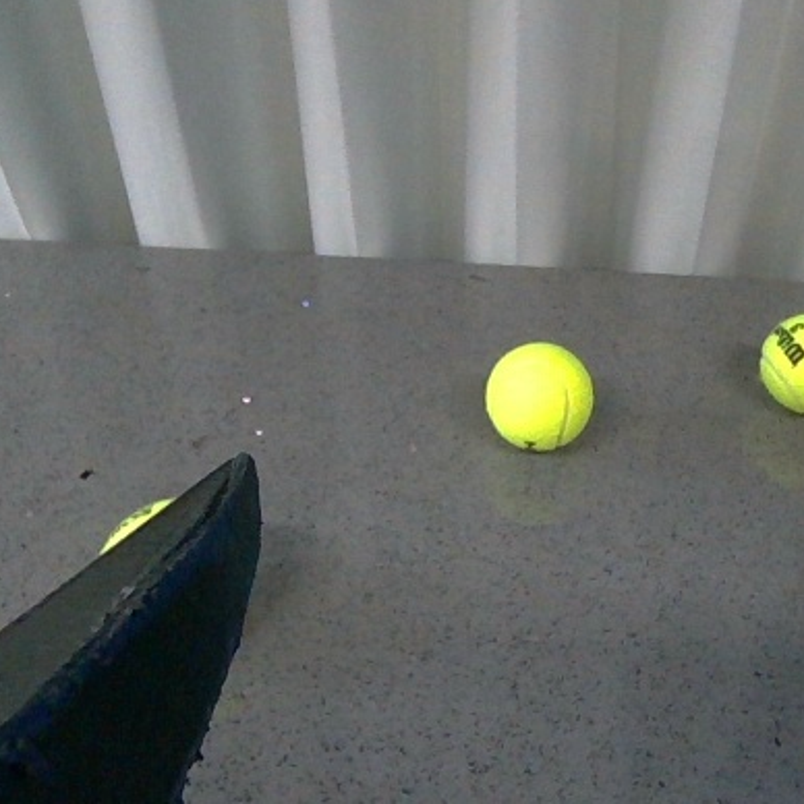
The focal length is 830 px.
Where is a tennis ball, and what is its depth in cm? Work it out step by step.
Location: (541, 390)
Opposite edges: (538, 342), (538, 450)
Size in pixels = 450 - 342 = 108 px
Real size ≈ 6.6 cm
Distance = focal length * real size / size in pixels = 830 * 6.6 / 108 = 50.7 cm
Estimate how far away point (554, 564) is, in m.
0.45
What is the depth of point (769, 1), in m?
0.61
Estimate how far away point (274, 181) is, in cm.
73.3
